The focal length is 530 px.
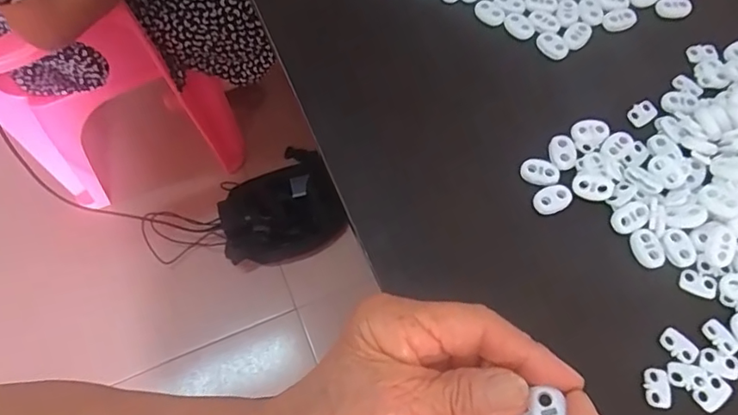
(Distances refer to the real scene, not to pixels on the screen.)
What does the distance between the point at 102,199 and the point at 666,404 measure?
115.7 centimetres

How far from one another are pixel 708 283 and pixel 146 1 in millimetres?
859

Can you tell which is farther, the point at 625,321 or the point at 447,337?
the point at 625,321

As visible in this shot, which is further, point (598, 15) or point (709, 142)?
point (598, 15)

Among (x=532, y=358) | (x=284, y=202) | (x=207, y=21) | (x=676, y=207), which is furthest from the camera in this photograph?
(x=284, y=202)

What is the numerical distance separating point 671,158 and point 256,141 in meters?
1.069

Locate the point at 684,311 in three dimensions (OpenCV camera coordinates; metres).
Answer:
(0.168, 0.056, 0.288)

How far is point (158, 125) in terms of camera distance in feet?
4.138

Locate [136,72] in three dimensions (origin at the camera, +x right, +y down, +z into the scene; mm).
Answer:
(-400, -231, 911)

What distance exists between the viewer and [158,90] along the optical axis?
1158 mm

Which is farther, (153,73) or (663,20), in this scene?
(153,73)

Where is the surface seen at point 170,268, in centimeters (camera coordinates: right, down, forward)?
(-42.1, 12.9, 112.4)

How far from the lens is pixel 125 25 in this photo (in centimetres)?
79.7

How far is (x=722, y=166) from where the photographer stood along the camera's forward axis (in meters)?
0.312

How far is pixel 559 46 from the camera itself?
0.362m

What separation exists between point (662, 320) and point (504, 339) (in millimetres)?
124

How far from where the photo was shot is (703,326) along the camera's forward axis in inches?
11.13

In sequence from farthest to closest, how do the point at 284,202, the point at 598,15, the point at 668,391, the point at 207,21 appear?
the point at 284,202
the point at 207,21
the point at 598,15
the point at 668,391

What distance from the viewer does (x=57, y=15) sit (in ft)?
2.158

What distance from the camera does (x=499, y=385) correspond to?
0.695ft

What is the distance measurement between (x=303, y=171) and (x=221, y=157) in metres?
0.275

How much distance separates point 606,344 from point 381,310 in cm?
13.8

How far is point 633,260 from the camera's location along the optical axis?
300 millimetres
